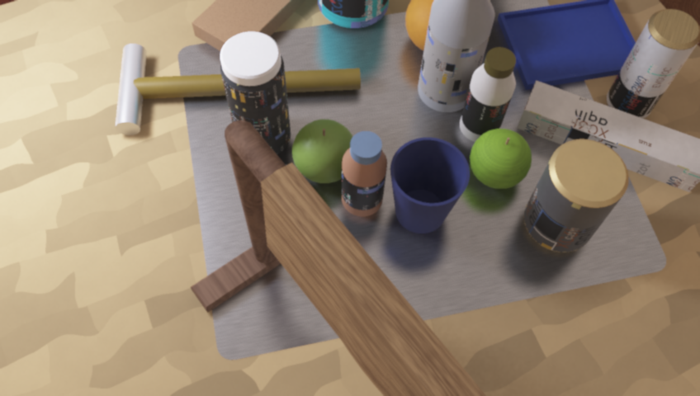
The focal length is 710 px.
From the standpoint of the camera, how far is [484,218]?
0.760 metres

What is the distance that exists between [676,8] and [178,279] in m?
0.880

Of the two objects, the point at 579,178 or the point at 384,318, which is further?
the point at 579,178

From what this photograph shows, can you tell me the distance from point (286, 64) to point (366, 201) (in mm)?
225

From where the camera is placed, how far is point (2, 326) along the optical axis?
0.694m

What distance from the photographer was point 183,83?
2.642 ft

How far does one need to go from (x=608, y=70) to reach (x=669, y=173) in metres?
0.152

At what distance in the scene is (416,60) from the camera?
0.858m

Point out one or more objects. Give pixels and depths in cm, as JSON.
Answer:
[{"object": "bottle", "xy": [363, 174], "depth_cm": 68.6}, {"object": "can", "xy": [654, 62], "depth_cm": 73.1}, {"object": "hammer", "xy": [203, 86], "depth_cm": 80.6}, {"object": "box", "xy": [616, 131], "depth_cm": 77.0}]

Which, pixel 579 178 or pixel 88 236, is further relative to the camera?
pixel 88 236

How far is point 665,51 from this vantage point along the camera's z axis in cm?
71.3

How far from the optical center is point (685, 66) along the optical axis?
862 millimetres

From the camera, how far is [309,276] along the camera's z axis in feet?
1.720

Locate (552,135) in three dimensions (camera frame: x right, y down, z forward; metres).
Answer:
(0.228, -0.070, 0.798)

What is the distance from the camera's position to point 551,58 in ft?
2.821

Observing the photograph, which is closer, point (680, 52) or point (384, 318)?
point (384, 318)

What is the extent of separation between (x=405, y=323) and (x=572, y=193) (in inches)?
10.91

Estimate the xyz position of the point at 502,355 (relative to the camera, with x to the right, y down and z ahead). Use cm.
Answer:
(14.8, 15.3, 69.0)
